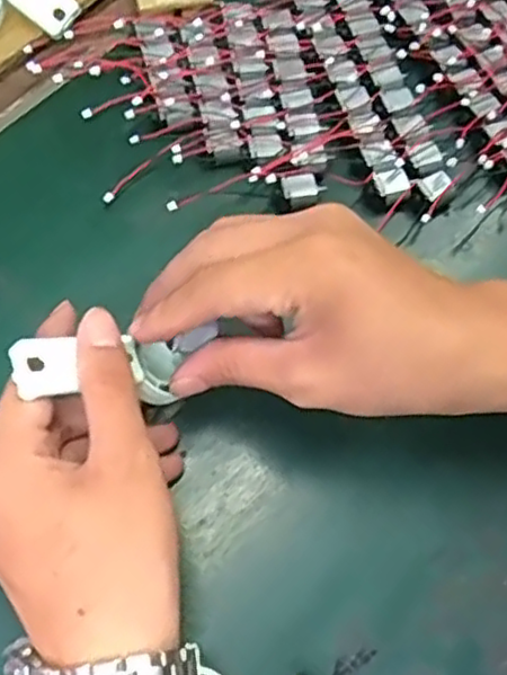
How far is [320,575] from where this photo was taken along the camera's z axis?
358 millimetres

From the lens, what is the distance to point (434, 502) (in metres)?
0.366

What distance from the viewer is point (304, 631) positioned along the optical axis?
1.147ft

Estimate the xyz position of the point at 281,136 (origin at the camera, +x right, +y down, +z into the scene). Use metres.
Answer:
(0.016, -0.114, 0.422)

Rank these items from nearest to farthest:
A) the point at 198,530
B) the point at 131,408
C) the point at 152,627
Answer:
the point at 152,627
the point at 131,408
the point at 198,530

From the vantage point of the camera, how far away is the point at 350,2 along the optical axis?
454 millimetres

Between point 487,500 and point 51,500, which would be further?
point 487,500

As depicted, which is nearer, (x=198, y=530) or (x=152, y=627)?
(x=152, y=627)

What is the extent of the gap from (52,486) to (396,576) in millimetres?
170

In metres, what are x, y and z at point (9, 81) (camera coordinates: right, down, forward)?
(-0.144, -0.152, 0.442)

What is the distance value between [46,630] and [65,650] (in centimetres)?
1.2

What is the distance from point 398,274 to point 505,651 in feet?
0.619

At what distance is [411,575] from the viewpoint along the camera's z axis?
1.175 ft

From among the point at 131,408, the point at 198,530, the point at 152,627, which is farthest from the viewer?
the point at 198,530

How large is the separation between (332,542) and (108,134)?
0.825 ft

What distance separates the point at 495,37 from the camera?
447mm

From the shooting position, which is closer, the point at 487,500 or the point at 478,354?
the point at 478,354

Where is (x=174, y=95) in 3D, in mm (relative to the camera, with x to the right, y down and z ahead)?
(-45, -139, 426)

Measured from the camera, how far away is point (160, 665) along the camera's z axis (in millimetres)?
266

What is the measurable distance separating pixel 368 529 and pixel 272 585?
0.053 meters

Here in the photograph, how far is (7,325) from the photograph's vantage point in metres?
0.393

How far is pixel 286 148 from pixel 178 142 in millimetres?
61

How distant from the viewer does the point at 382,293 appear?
0.279m
